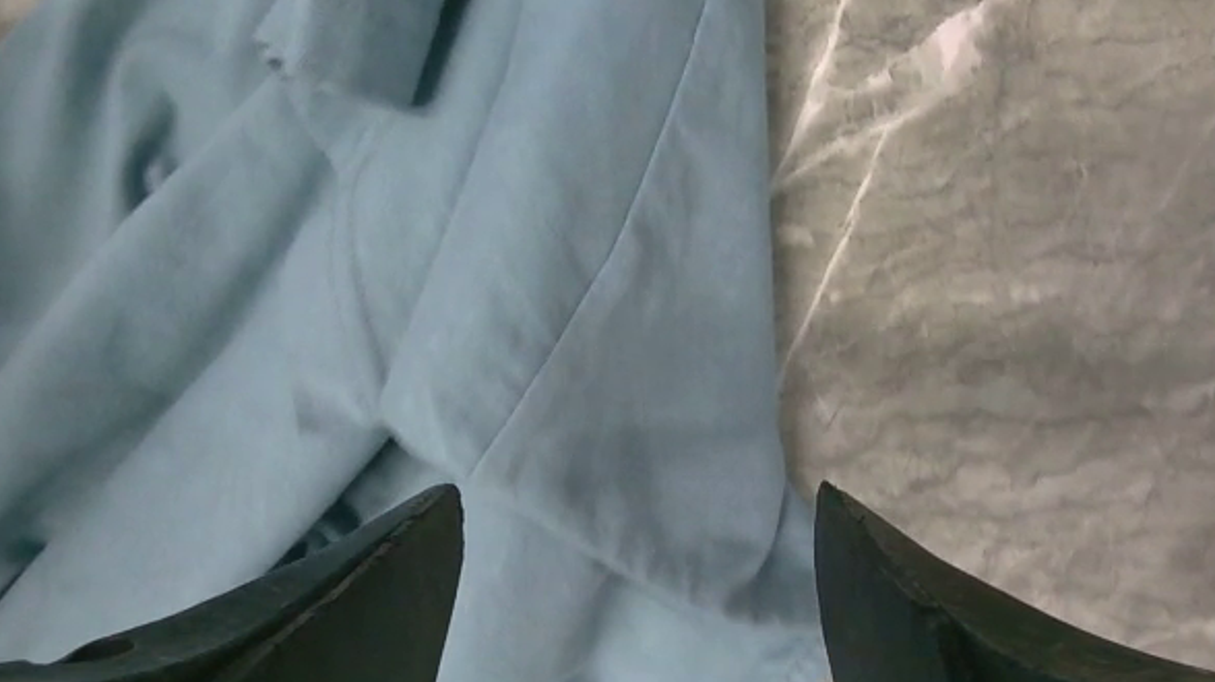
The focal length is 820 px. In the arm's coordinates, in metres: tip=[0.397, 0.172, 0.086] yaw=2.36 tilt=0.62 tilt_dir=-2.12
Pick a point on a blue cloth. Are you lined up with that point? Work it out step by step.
Blue cloth: at (379, 203)
Where the gripper would land, going straight down: (673, 433)
Offset right in the picture ~ -0.070 m
Offset up in the picture ~ 0.052 m
Picture right, in the arm's axes = (cos(yaw), sin(yaw)) = (cos(2.36), sin(2.36)) = (-0.710, 0.704)
Picture up, in the arm's axes = (-sin(yaw), cos(yaw)) = (-0.704, -0.710)
Move = offset right * picture right + offset up * picture up = -0.070 * (-0.710, 0.704) + 0.052 * (-0.704, -0.710) = (0.013, -0.086) m
Goal = tip + move = (0.397, 0.172) + (0.013, -0.086) = (0.410, 0.086) m
Distance to move = sqrt(0.013**2 + (-0.086)**2) = 0.087 m
Lined up (within 0.02 m)? 0.087 >= 0.02, so no
